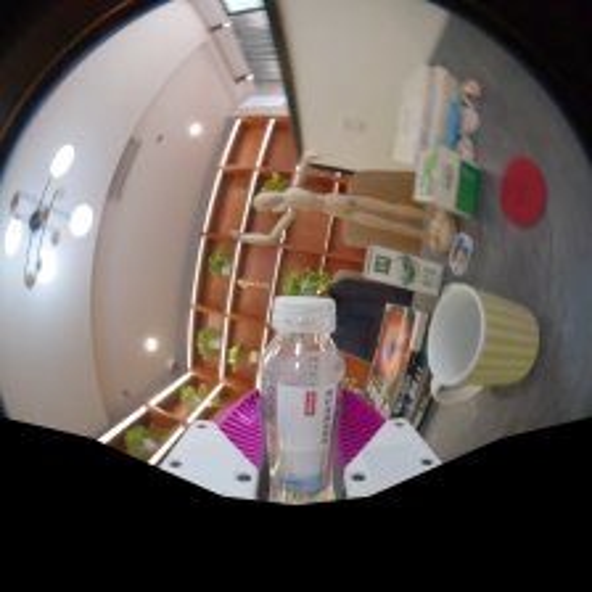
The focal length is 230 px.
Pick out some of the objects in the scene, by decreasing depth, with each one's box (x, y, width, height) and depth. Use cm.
green potted plant: [227, 344, 32, 29], 241.7 cm
green potted plant: [198, 328, 21, 31], 238.9 cm
green potted plant: [209, 248, 24, 30], 232.6 cm
green potted plant: [283, 267, 47, 29], 224.6 cm
green potted plant: [262, 172, 29, 21], 209.8 cm
green potted plant: [180, 383, 26, 27], 205.9 cm
green potted plant: [124, 423, 45, 37], 117.0 cm
green and white box: [362, 246, 82, 50], 33.0 cm
book: [365, 304, 63, 119], 32.8 cm
wooden mannequin figure: [230, 151, 225, 103], 32.8 cm
green and white box: [415, 145, 63, 72], 23.0 cm

